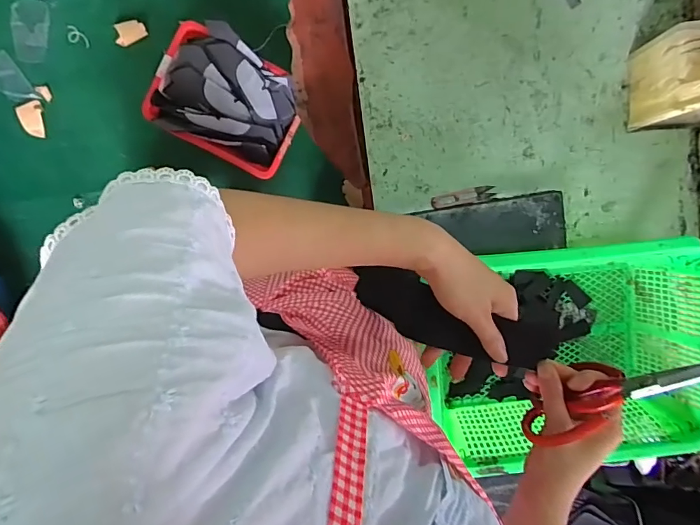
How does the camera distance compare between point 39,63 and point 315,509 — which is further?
point 39,63

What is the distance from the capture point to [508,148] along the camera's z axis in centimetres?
71.2

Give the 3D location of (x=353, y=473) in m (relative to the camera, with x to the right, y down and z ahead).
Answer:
(0.002, 0.106, 0.230)

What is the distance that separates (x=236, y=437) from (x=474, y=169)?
0.625 m

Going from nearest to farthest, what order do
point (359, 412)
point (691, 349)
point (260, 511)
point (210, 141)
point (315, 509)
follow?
point (260, 511)
point (315, 509)
point (359, 412)
point (691, 349)
point (210, 141)

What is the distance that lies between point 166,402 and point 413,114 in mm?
634

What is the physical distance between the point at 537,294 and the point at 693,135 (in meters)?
0.370

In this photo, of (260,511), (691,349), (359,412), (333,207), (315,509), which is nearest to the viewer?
(260,511)

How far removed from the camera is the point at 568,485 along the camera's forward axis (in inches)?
15.99

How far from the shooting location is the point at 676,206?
28.79 inches

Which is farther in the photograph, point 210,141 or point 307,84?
point 210,141

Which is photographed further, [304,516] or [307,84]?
[307,84]

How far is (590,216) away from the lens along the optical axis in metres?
0.732

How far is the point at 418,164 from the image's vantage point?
708 mm

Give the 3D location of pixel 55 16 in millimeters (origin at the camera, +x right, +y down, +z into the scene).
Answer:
(-881, -737, 1409)

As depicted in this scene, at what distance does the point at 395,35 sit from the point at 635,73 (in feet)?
1.220

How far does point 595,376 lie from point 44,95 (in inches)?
64.92

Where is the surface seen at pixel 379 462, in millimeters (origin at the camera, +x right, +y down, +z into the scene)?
(17, 110, 250)

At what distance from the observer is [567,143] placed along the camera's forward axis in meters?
0.715

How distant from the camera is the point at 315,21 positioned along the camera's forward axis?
2.268 ft

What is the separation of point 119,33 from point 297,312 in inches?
52.57

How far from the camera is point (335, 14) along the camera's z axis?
684mm

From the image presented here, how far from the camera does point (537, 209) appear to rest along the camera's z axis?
0.696 metres
